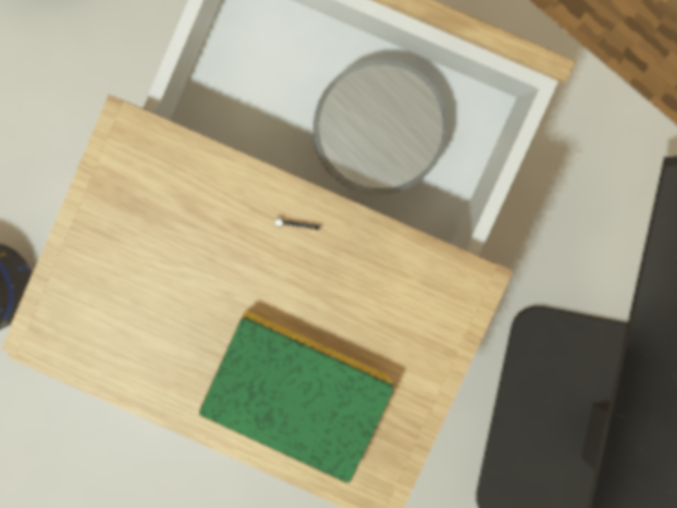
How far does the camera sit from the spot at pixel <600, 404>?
About 86.8 cm from the camera.
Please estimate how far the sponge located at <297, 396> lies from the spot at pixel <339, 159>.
It comes to 15.5 cm.
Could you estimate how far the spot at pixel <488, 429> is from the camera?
Around 87.6 cm.
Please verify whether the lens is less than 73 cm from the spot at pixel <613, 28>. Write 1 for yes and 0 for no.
0
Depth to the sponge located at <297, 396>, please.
Looks like 48.0 cm.
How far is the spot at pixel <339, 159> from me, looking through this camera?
54.5 cm from the camera.
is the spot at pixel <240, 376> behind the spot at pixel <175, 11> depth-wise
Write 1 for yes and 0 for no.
0
